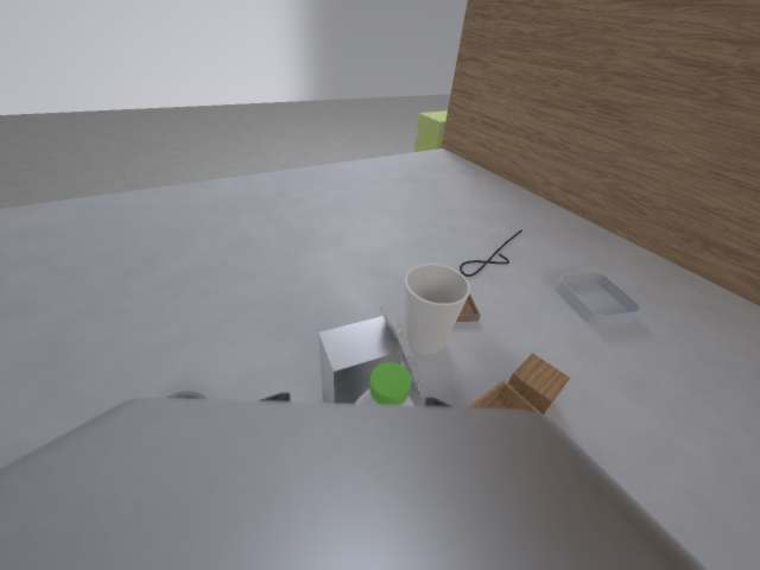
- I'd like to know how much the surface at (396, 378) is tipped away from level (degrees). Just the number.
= 0
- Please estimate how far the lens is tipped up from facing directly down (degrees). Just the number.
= 51
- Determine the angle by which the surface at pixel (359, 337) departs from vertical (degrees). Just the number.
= 90
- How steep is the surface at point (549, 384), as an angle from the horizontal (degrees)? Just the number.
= 0
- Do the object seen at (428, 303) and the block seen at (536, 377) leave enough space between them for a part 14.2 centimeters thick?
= no
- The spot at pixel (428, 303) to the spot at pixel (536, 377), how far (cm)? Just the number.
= 15.6
